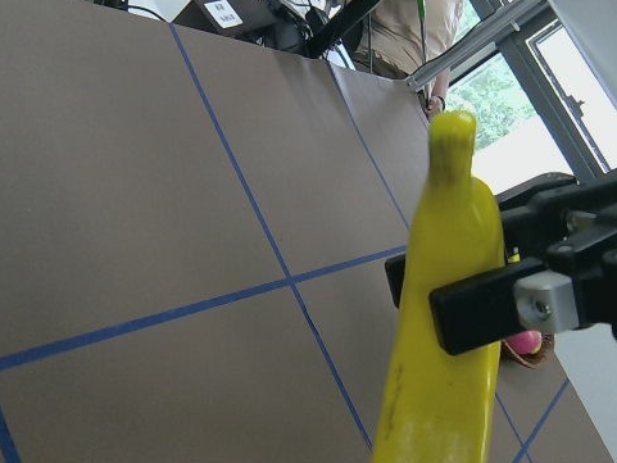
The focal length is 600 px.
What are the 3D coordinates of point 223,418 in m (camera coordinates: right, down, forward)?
(-0.082, 0.181, 0.569)

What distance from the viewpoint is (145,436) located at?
19.63 inches

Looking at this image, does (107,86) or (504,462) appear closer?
(107,86)

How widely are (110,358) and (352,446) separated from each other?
1.045 ft

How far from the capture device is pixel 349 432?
0.697 meters

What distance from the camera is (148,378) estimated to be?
0.527 m

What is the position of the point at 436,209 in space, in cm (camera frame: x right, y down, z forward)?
(4.1, -0.7, 19.2)

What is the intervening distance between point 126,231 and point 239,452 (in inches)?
9.55

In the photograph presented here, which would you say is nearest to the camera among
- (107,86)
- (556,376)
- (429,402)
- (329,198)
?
(429,402)

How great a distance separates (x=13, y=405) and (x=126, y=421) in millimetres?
94

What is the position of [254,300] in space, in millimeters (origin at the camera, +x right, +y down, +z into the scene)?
(-62, 80, 685)

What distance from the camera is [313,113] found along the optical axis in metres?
1.027

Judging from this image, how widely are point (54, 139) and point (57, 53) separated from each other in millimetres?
117

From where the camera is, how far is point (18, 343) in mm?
457

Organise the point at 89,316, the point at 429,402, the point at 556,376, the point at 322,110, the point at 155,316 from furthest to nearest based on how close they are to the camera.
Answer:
the point at 556,376 > the point at 322,110 > the point at 155,316 > the point at 89,316 > the point at 429,402

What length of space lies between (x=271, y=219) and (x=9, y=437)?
434mm

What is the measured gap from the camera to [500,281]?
0.612 feet

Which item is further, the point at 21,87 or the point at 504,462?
the point at 504,462

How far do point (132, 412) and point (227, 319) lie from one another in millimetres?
161

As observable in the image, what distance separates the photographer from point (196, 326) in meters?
0.600

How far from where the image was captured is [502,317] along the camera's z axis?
0.188 metres

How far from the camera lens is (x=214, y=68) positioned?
86.2 cm

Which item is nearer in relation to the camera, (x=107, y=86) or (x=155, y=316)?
(x=155, y=316)
